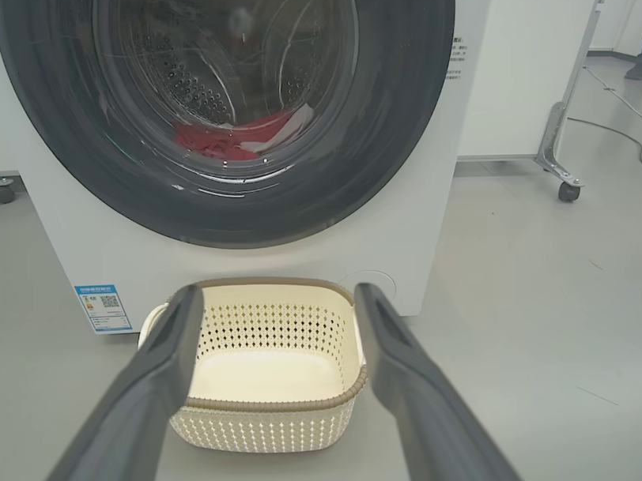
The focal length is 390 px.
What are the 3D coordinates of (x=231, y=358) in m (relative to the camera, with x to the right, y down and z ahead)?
(-0.142, 0.190, 0.600)

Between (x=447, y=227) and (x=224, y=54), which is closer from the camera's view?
(x=224, y=54)

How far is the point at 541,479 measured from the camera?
488 millimetres

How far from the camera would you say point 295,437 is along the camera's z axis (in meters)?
0.436

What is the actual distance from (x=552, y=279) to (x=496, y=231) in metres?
0.188

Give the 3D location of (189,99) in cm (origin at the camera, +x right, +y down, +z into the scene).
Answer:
(-17.3, -18.8, 50.1)

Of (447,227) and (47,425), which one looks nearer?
(47,425)

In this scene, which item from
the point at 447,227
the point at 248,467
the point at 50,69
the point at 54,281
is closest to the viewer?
the point at 50,69

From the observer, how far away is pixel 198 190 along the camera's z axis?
0.468 m

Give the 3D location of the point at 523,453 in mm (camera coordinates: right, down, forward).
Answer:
(263, 278, 516)

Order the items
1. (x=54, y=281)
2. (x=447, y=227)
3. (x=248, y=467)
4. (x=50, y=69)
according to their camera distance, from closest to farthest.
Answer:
(x=50, y=69)
(x=248, y=467)
(x=54, y=281)
(x=447, y=227)

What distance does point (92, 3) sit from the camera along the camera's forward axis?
38.0 centimetres

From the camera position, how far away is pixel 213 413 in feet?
1.270

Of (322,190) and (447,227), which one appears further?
(447,227)

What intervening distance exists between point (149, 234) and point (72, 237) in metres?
0.110

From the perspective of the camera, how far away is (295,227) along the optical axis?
49.0 centimetres

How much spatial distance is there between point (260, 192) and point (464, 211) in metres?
0.742

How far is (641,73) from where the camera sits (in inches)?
97.62

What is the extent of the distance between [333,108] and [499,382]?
477 mm

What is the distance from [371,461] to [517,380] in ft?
0.903

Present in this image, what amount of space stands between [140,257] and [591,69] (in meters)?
2.921

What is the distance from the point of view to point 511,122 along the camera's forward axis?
1.141 m

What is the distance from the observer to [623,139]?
1565 mm
